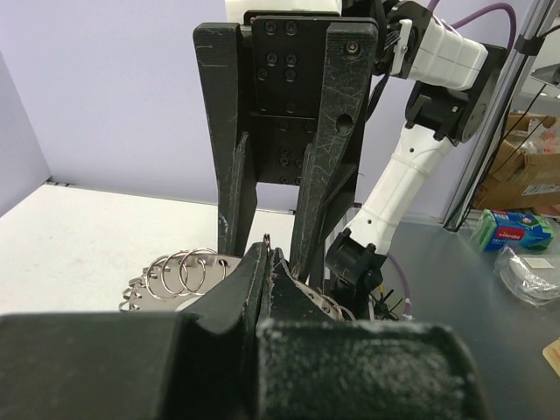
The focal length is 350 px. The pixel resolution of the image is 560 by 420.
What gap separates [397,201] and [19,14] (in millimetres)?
809

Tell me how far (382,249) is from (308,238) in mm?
385

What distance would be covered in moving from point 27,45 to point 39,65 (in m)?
0.039

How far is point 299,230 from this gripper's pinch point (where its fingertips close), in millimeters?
24

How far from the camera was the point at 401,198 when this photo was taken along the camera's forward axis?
495 mm

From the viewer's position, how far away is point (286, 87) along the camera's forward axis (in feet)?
0.581

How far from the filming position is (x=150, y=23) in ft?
2.176

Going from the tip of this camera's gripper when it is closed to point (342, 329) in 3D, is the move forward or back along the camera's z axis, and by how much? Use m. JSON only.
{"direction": "back", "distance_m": 0.116}

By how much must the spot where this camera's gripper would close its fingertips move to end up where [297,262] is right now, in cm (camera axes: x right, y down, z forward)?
(1.4, 0.6, 1.4)

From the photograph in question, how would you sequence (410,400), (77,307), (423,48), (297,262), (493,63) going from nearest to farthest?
(410,400) → (297,262) → (423,48) → (493,63) → (77,307)

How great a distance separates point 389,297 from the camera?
640 mm

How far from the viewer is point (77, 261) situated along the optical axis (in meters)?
0.673

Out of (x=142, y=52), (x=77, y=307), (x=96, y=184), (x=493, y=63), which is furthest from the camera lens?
(x=96, y=184)

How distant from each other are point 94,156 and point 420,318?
83.1 centimetres

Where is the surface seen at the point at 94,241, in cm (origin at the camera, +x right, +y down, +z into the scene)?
(-38.8, 5.7, 72.0)

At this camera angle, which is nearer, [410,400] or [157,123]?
[410,400]

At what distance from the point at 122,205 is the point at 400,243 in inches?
25.66

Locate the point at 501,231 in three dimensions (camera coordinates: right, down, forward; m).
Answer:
(0.467, 0.036, 0.712)

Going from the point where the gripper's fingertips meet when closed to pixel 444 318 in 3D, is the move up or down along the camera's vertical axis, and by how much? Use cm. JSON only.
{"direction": "down", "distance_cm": 17.0}

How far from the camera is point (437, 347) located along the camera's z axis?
0.032 m

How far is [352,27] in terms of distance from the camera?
14.9 cm

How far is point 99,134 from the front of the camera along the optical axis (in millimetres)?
827

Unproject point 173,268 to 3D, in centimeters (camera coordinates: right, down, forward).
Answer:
(-5.5, 2.9, 18.2)

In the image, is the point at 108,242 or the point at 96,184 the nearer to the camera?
the point at 108,242

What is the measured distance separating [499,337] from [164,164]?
79.1 centimetres

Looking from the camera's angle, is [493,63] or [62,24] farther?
[62,24]

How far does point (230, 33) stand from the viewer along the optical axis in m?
0.160
